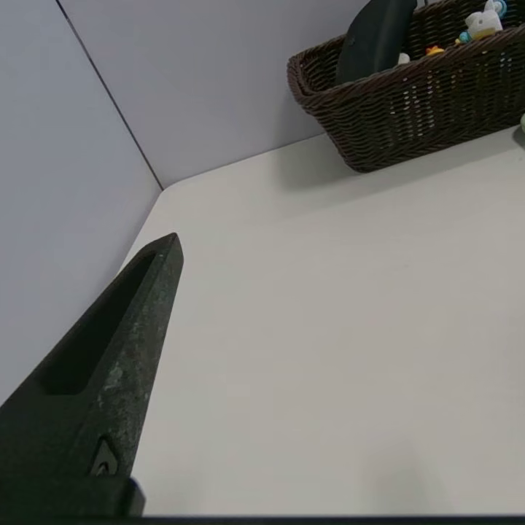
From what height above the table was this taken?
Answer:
21.6cm
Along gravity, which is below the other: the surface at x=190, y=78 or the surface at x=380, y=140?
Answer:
the surface at x=380, y=140
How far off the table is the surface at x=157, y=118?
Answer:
8.7cm
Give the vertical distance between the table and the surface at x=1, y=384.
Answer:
3.2cm
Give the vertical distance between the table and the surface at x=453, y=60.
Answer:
9.3cm
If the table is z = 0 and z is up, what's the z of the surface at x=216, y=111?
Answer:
7.0cm
